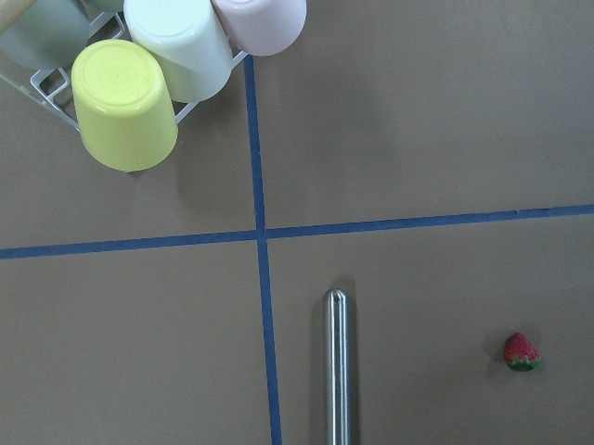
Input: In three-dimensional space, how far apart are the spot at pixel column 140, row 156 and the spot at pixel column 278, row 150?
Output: 15.2 centimeters
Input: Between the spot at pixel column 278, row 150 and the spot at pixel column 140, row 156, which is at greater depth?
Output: The spot at pixel column 278, row 150
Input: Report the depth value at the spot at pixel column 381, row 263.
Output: 43.6 centimeters
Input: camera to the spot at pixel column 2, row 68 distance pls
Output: 43.4 centimeters
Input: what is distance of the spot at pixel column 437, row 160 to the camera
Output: 44.8 centimeters
